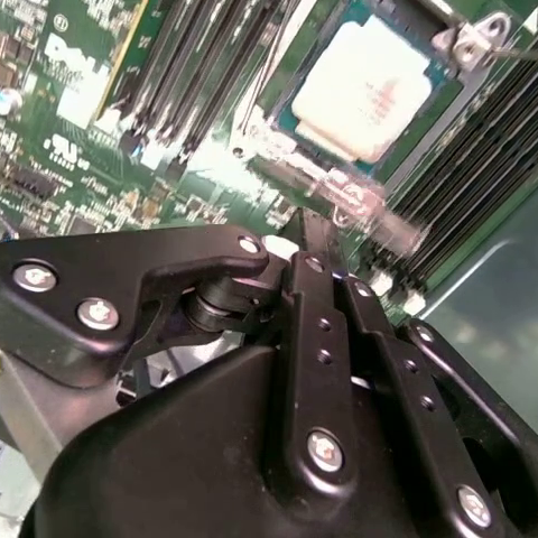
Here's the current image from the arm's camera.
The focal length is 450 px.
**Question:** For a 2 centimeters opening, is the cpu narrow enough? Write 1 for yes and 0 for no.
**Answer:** 0

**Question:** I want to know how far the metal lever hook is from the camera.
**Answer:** I'd estimate 16.4 centimeters.

